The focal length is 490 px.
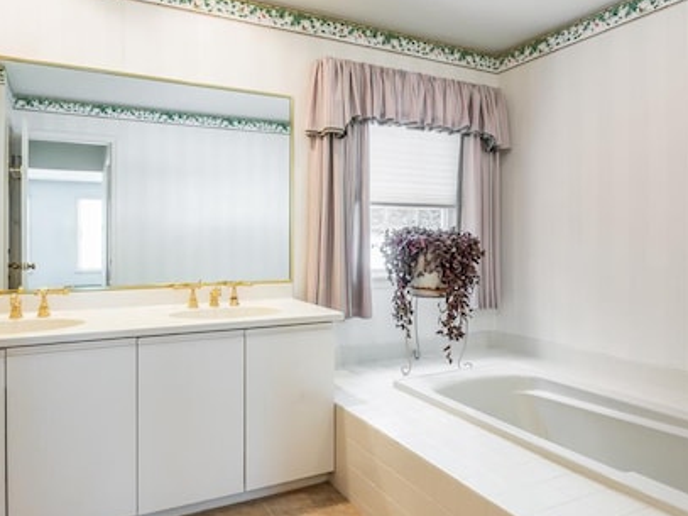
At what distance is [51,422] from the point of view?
169cm

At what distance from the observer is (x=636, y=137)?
101 inches

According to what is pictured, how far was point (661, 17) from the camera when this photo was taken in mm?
2441

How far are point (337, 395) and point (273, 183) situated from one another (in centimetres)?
114

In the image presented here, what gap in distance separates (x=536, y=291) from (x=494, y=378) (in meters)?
0.75

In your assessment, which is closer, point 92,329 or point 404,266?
point 92,329

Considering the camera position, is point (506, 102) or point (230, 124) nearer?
point (230, 124)

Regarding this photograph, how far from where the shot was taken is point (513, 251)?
3.30 meters

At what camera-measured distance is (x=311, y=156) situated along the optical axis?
8.82 feet

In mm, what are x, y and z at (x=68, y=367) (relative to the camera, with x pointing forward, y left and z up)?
(1709, 988, -391)

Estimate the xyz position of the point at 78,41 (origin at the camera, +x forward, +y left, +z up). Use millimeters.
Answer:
(2124, 1217, 991)

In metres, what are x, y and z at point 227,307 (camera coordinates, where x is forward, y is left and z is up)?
(2.41, 0.59, -0.24)

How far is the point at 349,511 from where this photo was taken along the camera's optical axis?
2078 mm

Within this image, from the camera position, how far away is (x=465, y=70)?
322 cm

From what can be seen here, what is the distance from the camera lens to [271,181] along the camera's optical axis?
102 inches

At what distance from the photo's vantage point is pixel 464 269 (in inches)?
103

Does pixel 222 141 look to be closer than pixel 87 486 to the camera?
No

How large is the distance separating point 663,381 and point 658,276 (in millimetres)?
512

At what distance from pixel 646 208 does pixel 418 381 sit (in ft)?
4.74

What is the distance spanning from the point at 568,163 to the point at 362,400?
1.84 meters

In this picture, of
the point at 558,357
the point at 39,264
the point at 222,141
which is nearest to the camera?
the point at 39,264

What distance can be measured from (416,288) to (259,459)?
1180mm

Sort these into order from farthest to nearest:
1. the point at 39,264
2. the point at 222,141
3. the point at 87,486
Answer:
the point at 222,141, the point at 39,264, the point at 87,486
